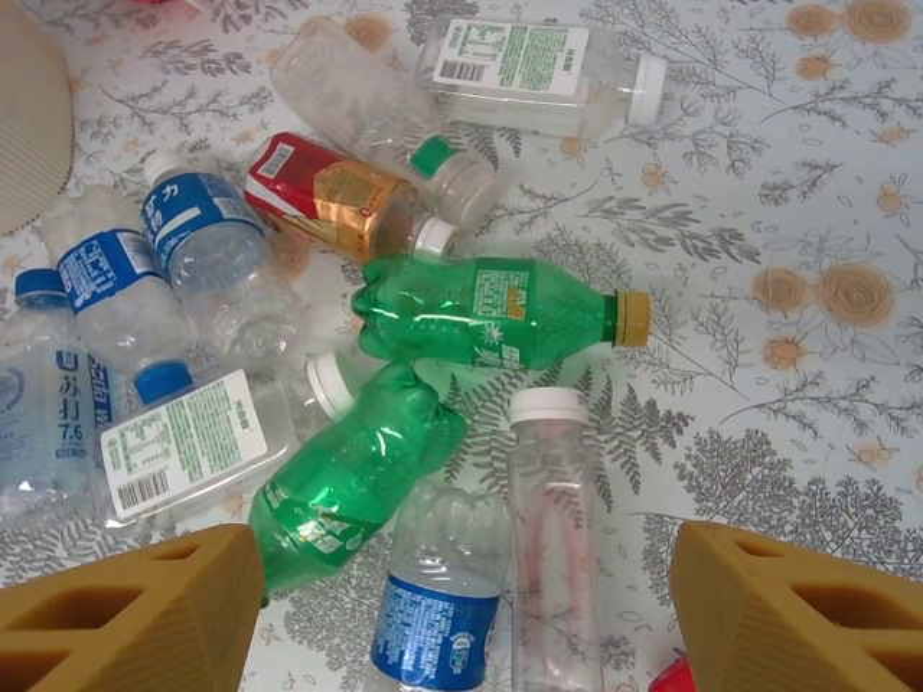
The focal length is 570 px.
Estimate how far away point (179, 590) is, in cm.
7.0
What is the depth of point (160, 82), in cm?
45.8
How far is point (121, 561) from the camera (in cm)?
7.7
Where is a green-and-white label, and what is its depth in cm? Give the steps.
Location: (537, 58)
Endpoints: (441, 50), (582, 62)
Size in the image = sqrt((582 - 441)^2 + (62 - 50)^2) = 142 px
Physical size ≈ 9.2 cm
Distance = focal length * physical size / size in the image = 570 * 9.2 / 142 = 36.9 cm
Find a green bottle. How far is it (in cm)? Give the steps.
Location: (485, 310)
Endpoints: (355, 311), (649, 315)
Size in the image = sqrt((649 - 355)^2 + (315 - 311)^2) = 294 px
Physical size ≈ 15.7 cm
Distance = focal length * physical size / size in the image = 570 * 15.7 / 294 = 30.4 cm
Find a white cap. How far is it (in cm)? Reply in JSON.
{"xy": [652, 65], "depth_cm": 34.2}
